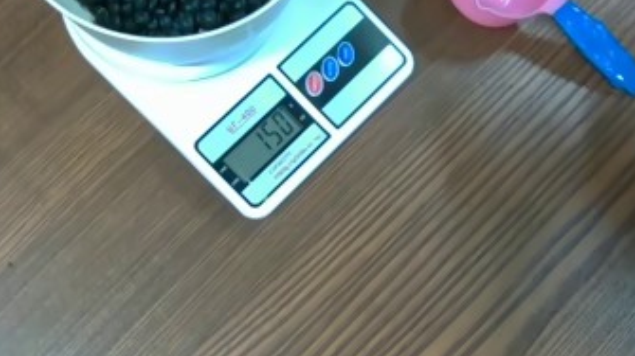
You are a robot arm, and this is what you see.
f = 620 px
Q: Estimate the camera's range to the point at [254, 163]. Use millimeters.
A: It's 379 millimeters away.
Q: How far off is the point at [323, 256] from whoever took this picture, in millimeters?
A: Looks like 388 millimeters.
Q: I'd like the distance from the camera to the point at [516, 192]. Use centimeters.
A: The camera is 41.1 centimeters from the point at [516, 192].
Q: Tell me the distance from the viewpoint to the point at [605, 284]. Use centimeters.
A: It's about 40.2 centimeters away.
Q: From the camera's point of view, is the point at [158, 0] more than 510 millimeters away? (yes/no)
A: No.
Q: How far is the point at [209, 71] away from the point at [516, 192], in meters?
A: 0.213 meters
